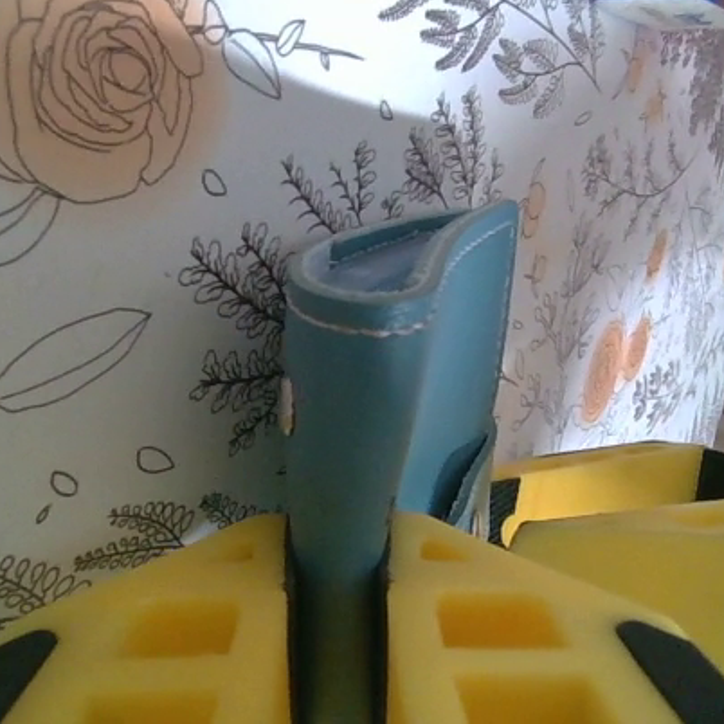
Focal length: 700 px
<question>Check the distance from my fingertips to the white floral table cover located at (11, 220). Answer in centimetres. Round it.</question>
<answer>approx 6 centimeters</answer>
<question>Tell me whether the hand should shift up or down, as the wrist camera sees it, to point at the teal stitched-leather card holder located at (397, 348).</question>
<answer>Up in the wrist-cam view.</answer>
